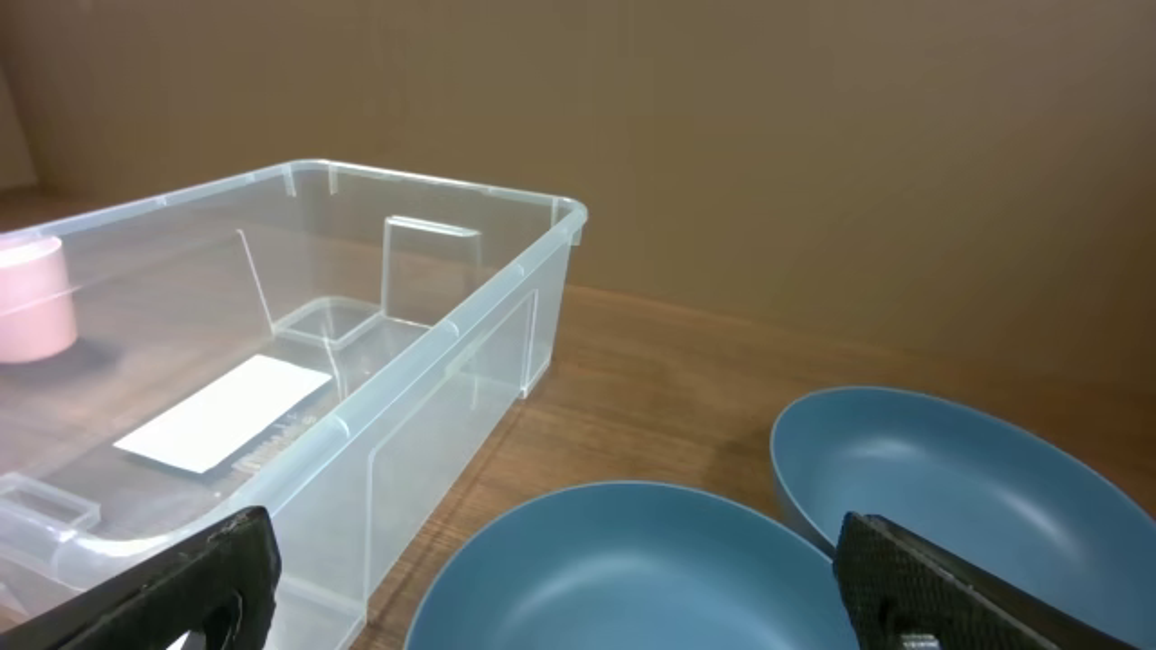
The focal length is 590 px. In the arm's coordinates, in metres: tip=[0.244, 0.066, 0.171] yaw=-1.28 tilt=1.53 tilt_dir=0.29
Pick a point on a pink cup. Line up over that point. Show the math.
Pink cup: pixel (38, 318)
Spot straight below the gripper: below the image
Gap right in the image ≈ -0.295 m
Gap up in the image ≈ 0.222 m
Image right, in the arm's axes = (cos(yaw), sin(yaw)) = (cos(-1.28), sin(-1.28)) = (0.287, -0.958)
Image up, in the arm's axes = (-sin(yaw), cos(yaw)) = (0.958, 0.287)
Move = gap right · image right + gap up · image up = -0.295 · (0.287, -0.958) + 0.222 · (0.958, 0.287) = (0.128, 0.346) m
New position = tip + move = (0.244, 0.066) + (0.128, 0.346) = (0.372, 0.412) m
Length of the move = √(0.128² + 0.346²) = 0.369 m
Already lined up (within 0.02 m)? 0.369 ≥ 0.02, so no
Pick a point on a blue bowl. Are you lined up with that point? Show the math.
Blue bowl: pixel (896, 454)
Spot straight below the gripper: below the image
Gap right in the image ≈ 0.240 m
Gap up in the image ≈ 0.254 m
Image right, in the arm's axes = (cos(yaw), sin(yaw)) = (cos(-1.28), sin(-1.28)) = (0.287, -0.958)
Image up, in the arm's axes = (-sin(yaw), cos(yaw)) = (0.958, 0.287)
Move = gap right · image right + gap up · image up = 0.240 · (0.287, -0.958) + 0.254 · (0.958, 0.287) = (0.312, -0.157) m
New position = tip + move = (0.244, 0.066) + (0.312, -0.157) = (0.556, -0.091) m
Length of the move = √(0.312² + (-0.157)²) = 0.349 m
Lined up (within 0.02 m)? 0.349 ≥ 0.02, so no
